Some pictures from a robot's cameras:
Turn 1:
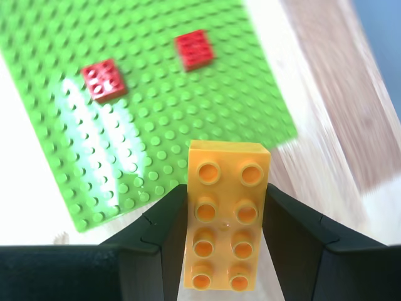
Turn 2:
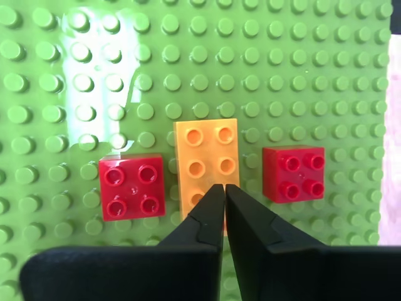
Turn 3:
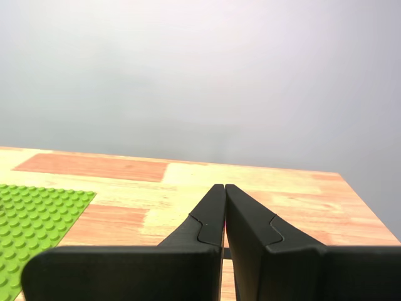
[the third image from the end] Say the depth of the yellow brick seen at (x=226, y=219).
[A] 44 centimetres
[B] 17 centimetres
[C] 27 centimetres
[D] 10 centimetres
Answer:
D
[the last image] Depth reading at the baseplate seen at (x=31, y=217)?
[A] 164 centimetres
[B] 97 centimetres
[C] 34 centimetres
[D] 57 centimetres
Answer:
C
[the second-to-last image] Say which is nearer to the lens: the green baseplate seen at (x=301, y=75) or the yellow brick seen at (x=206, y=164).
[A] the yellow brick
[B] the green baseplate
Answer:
A
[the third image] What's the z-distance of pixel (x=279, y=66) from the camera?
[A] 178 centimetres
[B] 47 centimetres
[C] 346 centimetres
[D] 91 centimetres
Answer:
D
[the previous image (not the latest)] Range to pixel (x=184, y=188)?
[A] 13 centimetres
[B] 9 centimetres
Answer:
A
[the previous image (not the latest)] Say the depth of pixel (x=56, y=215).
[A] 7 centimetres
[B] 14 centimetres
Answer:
B
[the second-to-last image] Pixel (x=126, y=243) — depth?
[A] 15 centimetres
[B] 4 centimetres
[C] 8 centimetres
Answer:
A
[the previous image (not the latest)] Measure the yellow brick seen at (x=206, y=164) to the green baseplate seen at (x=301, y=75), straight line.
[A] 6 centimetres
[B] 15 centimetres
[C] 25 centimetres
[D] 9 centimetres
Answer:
D
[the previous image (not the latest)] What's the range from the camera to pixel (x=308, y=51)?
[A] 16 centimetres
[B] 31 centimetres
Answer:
A
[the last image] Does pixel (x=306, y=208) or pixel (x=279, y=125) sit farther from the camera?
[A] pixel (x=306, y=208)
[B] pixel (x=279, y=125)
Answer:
B
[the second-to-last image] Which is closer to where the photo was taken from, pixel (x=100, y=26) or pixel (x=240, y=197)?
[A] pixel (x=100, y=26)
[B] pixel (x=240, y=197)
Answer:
B
